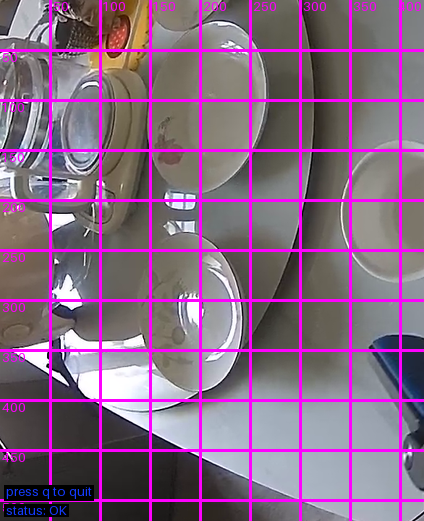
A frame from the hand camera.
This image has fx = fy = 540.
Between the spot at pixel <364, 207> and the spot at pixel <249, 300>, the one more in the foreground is the spot at pixel <364, 207>.
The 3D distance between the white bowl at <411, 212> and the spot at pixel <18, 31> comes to 43.6 inches.
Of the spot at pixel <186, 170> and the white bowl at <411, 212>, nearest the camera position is the white bowl at <411, 212>.
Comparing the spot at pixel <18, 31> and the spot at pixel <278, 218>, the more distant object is the spot at pixel <18, 31>.
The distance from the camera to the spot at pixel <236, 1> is 24.1 inches.
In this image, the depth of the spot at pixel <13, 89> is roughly 23.9 inches.
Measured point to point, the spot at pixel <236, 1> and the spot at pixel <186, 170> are 8.6 inches apart.
